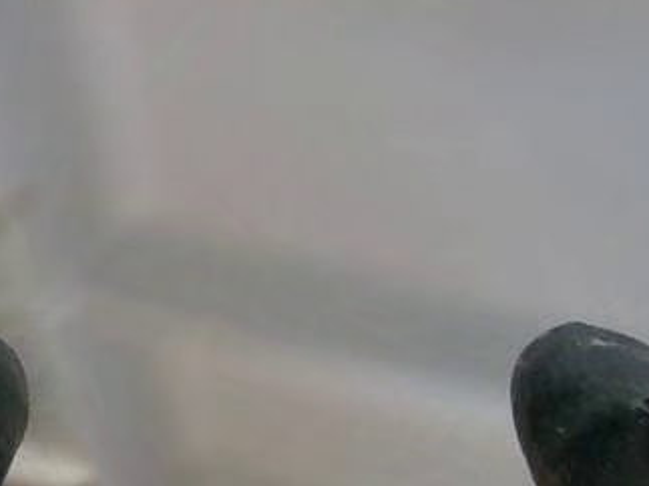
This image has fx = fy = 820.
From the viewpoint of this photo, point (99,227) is 16 in away.
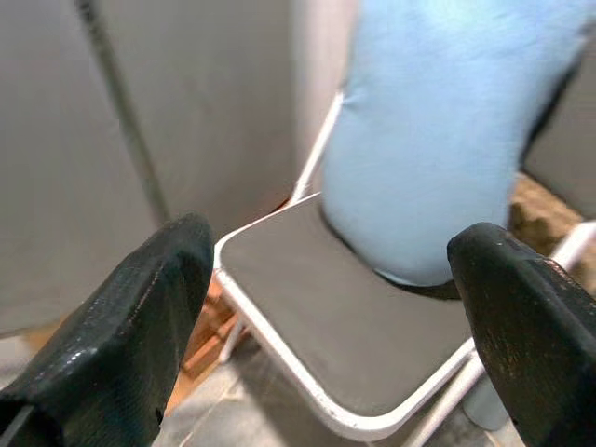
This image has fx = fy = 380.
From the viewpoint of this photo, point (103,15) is 19 in away.
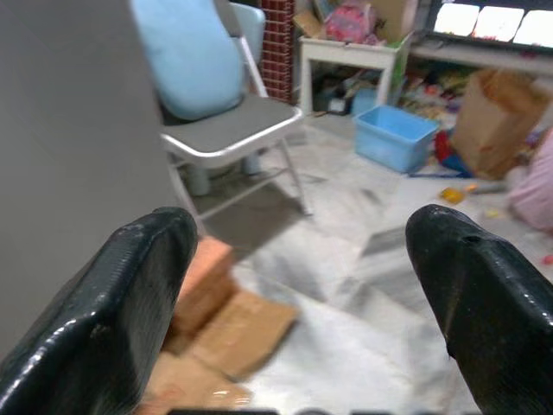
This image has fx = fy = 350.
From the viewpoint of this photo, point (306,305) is 40 in away.
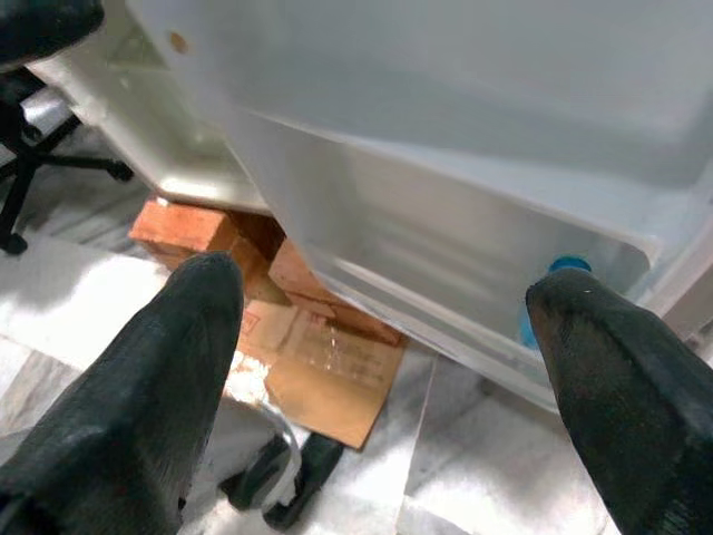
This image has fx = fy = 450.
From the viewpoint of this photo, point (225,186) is 33 in away.
